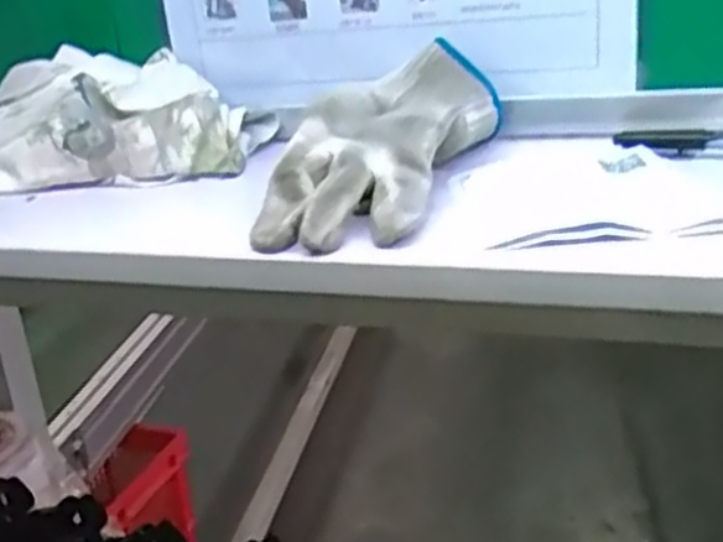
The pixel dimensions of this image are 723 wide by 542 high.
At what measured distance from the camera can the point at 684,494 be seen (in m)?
2.213

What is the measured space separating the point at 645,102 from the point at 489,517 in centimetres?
191.9

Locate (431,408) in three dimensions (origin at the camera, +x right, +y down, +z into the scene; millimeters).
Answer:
(192, 380, 2455)

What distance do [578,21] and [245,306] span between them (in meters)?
0.253

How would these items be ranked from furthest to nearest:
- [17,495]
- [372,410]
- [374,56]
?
[372,410], [17,495], [374,56]

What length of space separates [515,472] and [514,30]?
193.7 centimetres

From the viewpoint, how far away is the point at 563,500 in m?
2.240

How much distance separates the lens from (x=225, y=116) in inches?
20.85

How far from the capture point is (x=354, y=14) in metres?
0.552

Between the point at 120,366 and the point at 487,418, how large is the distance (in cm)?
139.9

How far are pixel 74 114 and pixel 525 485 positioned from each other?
1964mm

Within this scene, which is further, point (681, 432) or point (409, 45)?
point (681, 432)

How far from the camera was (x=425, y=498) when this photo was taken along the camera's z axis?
2354 millimetres

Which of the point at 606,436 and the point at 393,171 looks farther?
the point at 606,436

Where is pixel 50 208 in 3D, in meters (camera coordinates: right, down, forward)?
(-0.187, -0.038, 0.526)

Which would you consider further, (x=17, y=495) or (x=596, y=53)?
(x=17, y=495)

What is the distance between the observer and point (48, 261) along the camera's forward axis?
0.438 m

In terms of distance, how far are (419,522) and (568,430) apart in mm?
457

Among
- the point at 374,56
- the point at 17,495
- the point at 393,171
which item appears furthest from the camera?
the point at 17,495

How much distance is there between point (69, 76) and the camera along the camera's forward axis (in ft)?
1.826

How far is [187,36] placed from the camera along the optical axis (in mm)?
594

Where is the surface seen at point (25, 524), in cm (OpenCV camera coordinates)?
(-24.7, 18.6, 64.4)

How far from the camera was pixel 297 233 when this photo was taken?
40.1cm
